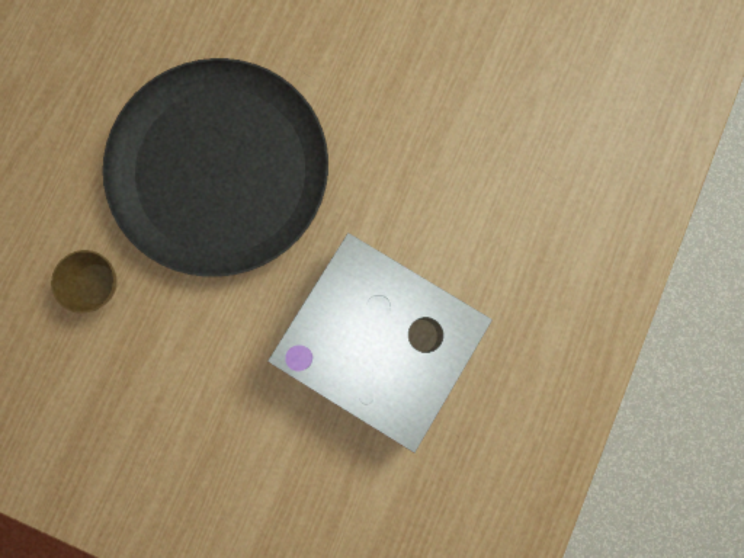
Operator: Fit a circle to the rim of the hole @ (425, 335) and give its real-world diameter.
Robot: About 2.8 cm.
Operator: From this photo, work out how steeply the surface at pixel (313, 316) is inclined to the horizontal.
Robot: About 0 degrees.
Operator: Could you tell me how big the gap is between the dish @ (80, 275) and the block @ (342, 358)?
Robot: About 13.9 cm.
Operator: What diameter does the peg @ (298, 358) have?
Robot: About 1.9 cm.
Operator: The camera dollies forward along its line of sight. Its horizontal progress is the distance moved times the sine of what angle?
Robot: About 7 degrees.
